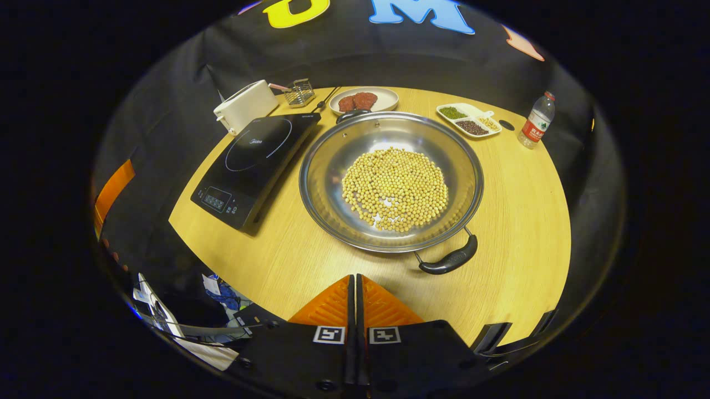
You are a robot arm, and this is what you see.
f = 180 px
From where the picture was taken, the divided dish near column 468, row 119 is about 35.6cm away.
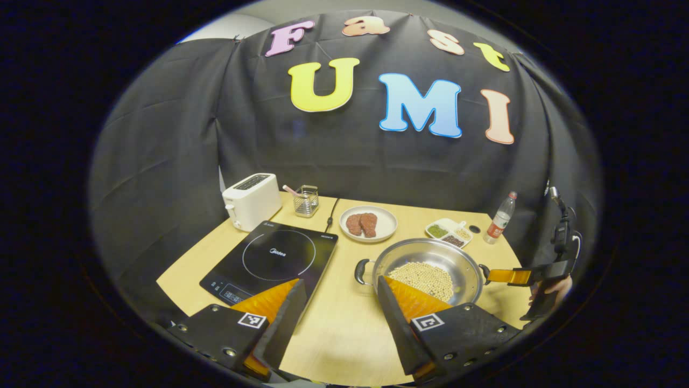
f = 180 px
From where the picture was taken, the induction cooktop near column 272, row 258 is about 39.9cm away.
